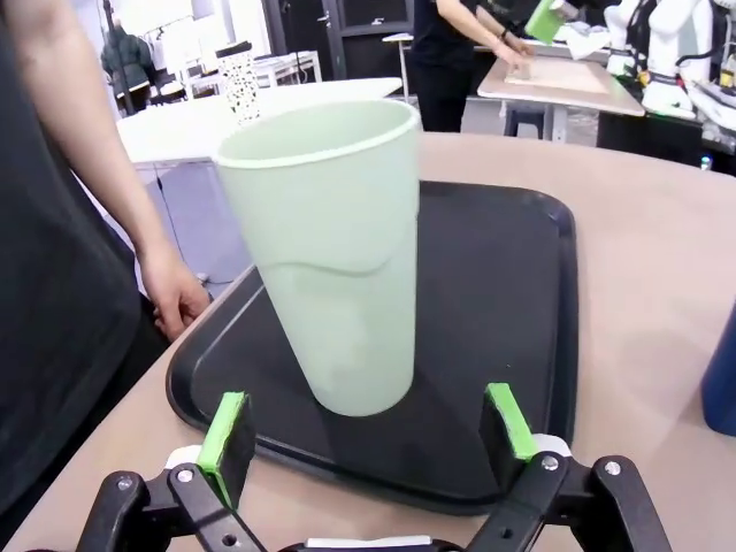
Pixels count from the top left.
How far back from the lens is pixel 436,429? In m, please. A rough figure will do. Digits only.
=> 0.22
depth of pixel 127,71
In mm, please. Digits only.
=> 3593
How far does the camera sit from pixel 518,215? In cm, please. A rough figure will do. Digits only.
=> 40
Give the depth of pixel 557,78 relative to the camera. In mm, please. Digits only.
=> 1524
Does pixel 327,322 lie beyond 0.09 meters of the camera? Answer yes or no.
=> yes
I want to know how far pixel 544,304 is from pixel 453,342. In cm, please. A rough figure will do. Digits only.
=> 8
